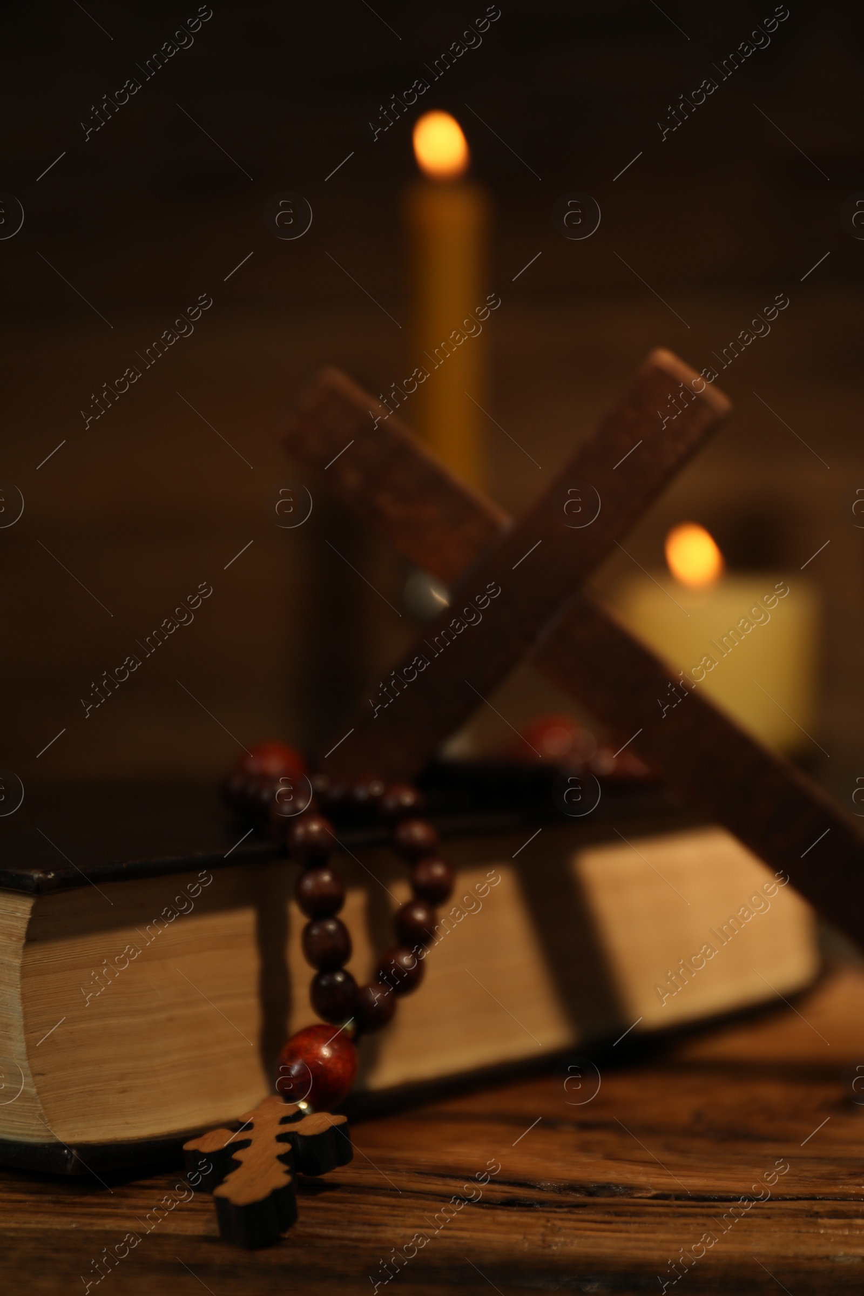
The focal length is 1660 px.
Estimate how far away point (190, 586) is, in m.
0.48
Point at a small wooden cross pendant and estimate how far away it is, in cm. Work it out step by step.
Pixel: (264, 1167)
Edge pixels: (215, 1203), (345, 1116)
Apparent size = √((345 − 215)² + (1203 − 1116)²) = 156 px
Physical size ≈ 2.2 cm
Distance = focal length × physical size / apparent size = 1660 × 2.2 / 156 = 23.4 cm
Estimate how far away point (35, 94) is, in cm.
48.4
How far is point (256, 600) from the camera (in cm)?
47.6
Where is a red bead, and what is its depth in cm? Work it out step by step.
Pixel: (317, 1067)
Edge pixels: (294, 1102), (341, 1031)
Apparent size = √((341 − 294)² + (1102 − 1031)²) = 85 px
Physical size ≈ 1.3 cm
Distance = focal length × physical size / apparent size = 1660 × 1.3 / 85 = 25.4 cm
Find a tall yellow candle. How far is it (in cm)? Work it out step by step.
Pixel: (447, 296)
Edge pixels: (437, 112), (455, 472)
Apparent size = √((455 − 437)² + (472 − 112)²) = 360 px
Physical size ≈ 8.2 cm
Distance = focal length × physical size / apparent size = 1660 × 8.2 / 360 = 37.8 cm
